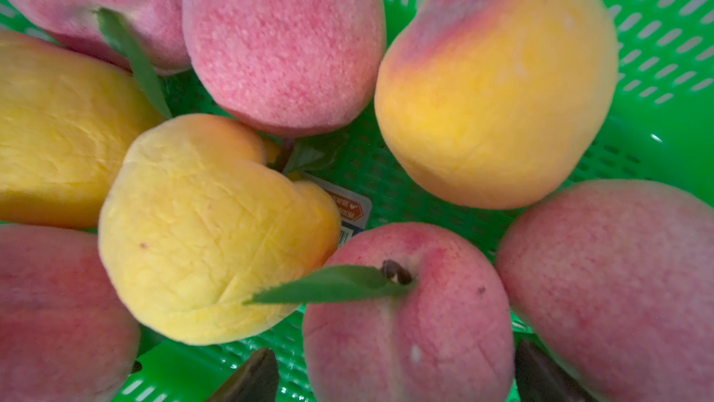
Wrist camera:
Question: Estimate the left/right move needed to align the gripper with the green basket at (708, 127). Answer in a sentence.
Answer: Taken left-right from the claw, the green basket at (708, 127) is located 132 mm right.

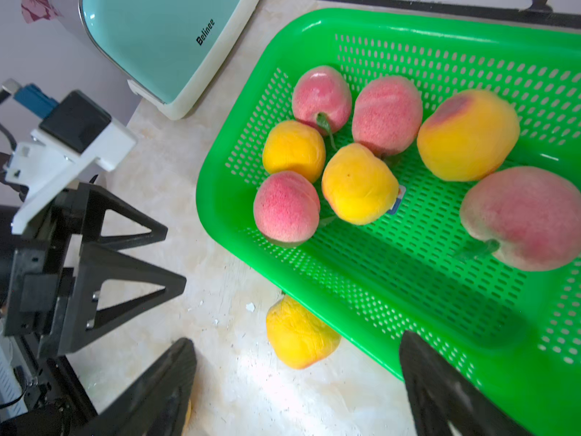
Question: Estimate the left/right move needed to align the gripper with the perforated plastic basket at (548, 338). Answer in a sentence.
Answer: Taken left-right from the claw, the perforated plastic basket at (548, 338) is located 208 mm right.

